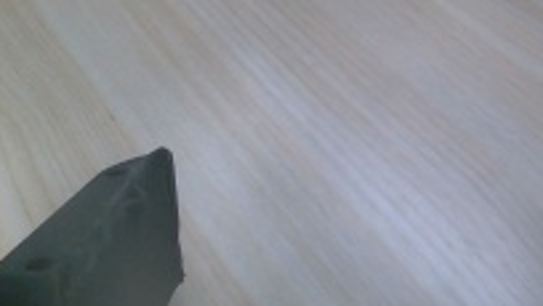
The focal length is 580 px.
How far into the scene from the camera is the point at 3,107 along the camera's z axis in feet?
0.529

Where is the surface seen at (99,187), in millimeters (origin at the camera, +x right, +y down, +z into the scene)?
(-23, 5, 83)

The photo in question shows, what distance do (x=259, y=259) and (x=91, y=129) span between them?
0.058m

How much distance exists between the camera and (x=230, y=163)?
139mm

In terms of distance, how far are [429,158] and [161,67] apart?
7.5cm

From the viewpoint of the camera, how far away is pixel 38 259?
66mm

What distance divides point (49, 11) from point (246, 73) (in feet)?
0.217

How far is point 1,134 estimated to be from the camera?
0.156m

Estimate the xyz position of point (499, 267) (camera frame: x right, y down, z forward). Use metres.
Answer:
(0.047, 0.024, 0.115)

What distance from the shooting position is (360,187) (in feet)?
0.424

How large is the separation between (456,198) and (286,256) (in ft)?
0.129

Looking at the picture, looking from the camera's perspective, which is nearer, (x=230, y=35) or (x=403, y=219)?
(x=403, y=219)

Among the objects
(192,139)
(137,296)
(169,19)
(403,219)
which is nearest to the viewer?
(137,296)

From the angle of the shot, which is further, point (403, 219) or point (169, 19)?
point (169, 19)

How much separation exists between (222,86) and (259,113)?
1.3cm

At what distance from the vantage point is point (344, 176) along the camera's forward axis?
13.1cm

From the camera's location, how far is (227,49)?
0.512 feet

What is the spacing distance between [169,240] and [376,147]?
5.6 centimetres

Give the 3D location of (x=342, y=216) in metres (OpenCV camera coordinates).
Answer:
(0.016, 0.014, 0.127)

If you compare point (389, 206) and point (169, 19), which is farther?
point (169, 19)

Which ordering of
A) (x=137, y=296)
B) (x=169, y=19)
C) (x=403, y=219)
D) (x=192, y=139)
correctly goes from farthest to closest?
(x=169, y=19) > (x=192, y=139) > (x=403, y=219) > (x=137, y=296)

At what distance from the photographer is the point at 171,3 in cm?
16.9

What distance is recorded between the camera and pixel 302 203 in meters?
0.130
